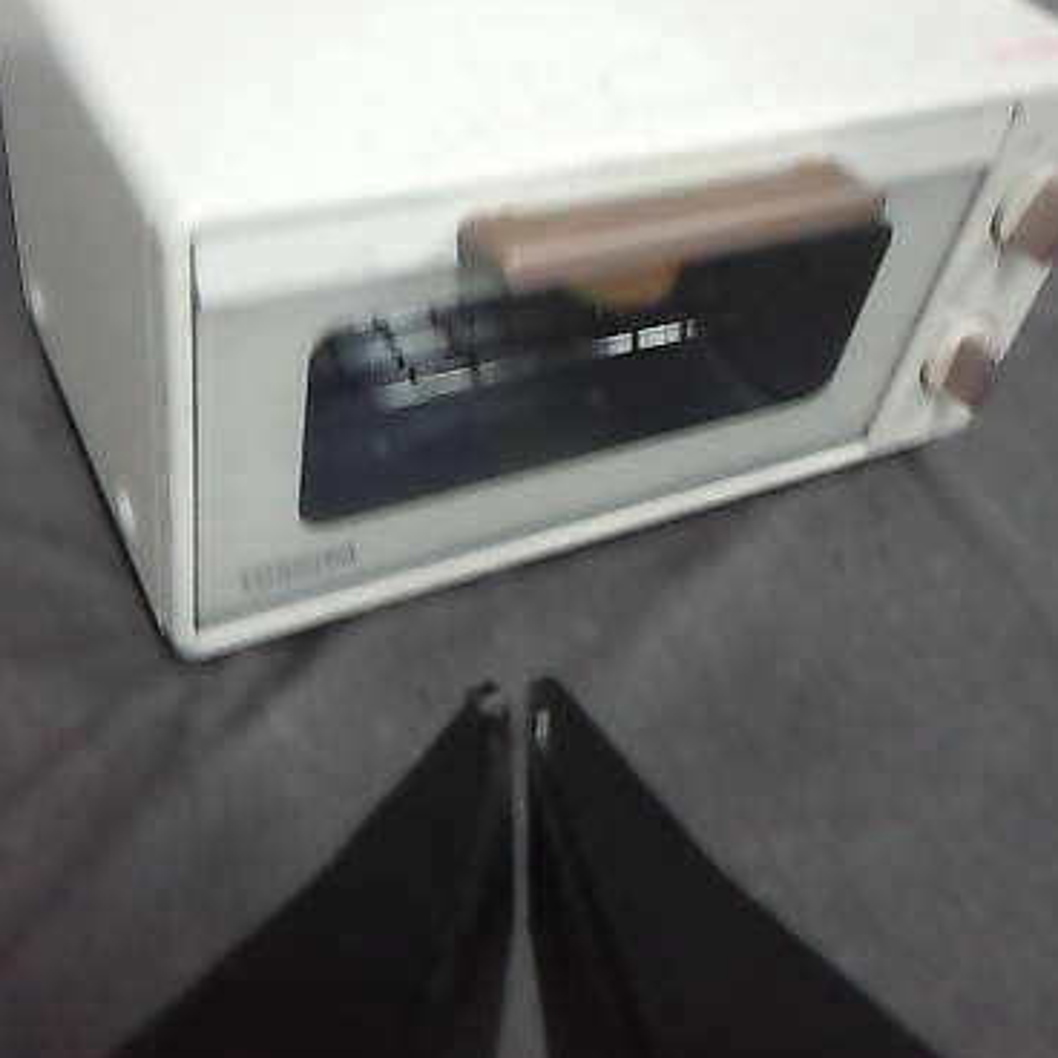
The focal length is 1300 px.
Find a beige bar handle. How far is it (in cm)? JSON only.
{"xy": [587, 245], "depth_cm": 34.8}
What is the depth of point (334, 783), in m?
0.434
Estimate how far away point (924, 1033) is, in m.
0.401
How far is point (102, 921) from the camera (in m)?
0.387
